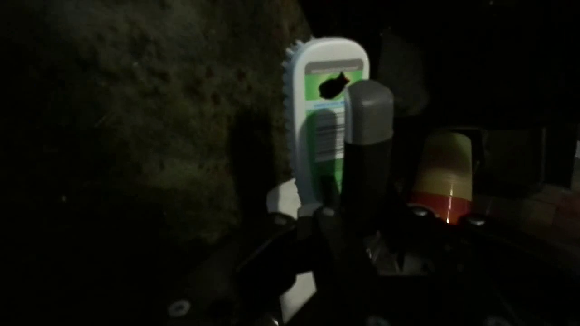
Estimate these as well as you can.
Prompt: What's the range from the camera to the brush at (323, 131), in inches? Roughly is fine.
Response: 6 in

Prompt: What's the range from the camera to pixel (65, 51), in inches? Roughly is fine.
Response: 6 in

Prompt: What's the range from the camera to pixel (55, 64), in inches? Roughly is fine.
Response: 6 in

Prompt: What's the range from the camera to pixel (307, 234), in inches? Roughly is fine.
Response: 5 in

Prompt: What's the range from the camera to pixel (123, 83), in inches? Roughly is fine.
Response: 7 in

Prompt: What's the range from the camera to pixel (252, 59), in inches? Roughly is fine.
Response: 10 in

